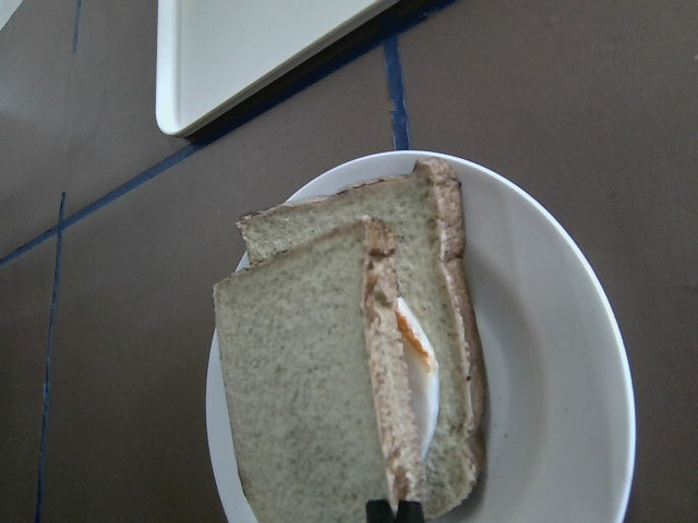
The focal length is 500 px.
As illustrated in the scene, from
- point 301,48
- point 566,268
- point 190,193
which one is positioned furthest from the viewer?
point 190,193

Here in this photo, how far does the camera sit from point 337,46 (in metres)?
0.301

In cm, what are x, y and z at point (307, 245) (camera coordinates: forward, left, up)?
(18.8, 1.6, 0.5)

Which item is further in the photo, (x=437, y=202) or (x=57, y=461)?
(x=57, y=461)

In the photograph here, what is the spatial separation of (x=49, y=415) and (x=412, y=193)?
1.411 feet

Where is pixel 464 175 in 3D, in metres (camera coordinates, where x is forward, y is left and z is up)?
(0.195, -0.044, 0.033)

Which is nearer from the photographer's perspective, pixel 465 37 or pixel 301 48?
pixel 465 37

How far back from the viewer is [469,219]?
0.197 m

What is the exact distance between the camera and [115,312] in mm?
413

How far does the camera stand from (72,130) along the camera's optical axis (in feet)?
1.754

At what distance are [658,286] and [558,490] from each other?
3.12 inches

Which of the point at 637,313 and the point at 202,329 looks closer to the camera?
the point at 637,313

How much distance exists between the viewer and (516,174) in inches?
8.58

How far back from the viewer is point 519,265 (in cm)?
18.4

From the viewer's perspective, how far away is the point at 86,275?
0.456 meters

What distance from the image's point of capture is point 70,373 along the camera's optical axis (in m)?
0.444

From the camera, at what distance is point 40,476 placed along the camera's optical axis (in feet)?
1.469

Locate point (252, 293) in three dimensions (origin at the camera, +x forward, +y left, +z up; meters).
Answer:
(0.206, 0.040, -0.014)

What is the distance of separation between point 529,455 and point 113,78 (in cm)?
49.5

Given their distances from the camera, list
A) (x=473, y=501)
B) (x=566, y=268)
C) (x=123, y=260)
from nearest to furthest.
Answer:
(x=566, y=268)
(x=473, y=501)
(x=123, y=260)

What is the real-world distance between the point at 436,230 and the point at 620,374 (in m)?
0.076

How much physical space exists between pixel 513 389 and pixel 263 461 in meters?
0.101

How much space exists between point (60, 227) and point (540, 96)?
1.571 feet
